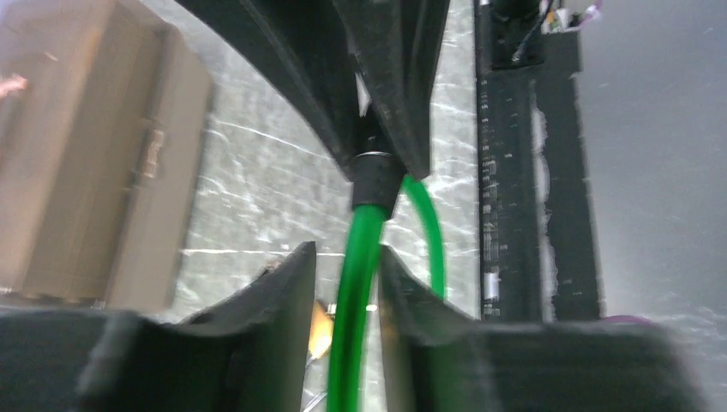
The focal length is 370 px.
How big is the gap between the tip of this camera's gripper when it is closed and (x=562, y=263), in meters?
0.351

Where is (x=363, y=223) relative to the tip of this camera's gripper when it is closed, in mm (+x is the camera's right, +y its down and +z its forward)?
(7, -12, -19)

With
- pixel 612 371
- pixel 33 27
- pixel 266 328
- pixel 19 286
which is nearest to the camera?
pixel 612 371

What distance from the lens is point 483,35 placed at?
528 millimetres

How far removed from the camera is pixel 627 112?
443 millimetres

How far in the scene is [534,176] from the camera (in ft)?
1.475

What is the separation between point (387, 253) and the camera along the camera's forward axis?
128mm

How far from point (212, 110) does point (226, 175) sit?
0.134m

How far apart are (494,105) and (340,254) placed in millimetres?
286

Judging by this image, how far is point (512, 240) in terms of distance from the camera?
436mm

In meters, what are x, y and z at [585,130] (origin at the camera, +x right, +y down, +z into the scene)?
(0.273, -0.095, 0.449)

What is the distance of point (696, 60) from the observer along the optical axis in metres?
0.441

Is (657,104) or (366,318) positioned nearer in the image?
(366,318)

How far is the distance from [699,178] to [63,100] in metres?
0.720

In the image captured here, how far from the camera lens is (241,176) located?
22.46 inches

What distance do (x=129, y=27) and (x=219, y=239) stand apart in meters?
0.309

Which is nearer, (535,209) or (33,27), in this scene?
(535,209)

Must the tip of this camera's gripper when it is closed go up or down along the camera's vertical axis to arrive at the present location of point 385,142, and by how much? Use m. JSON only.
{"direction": "up", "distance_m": 0.041}

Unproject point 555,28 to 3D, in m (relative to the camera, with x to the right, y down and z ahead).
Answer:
(0.265, -0.245, 0.502)

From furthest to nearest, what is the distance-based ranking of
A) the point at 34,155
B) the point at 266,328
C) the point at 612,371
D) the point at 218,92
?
1. the point at 218,92
2. the point at 34,155
3. the point at 266,328
4. the point at 612,371

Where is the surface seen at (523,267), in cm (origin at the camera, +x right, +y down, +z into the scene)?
(18.5, 6.8, 42.4)

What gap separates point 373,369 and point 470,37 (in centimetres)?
47.4

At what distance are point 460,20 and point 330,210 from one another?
0.345 metres

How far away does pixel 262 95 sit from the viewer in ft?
1.999

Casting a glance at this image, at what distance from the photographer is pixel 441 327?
70 millimetres

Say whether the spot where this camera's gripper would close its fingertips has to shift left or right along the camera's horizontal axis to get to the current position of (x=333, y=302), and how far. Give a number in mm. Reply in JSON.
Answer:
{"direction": "left", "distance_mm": 32}

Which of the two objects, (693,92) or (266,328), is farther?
(693,92)
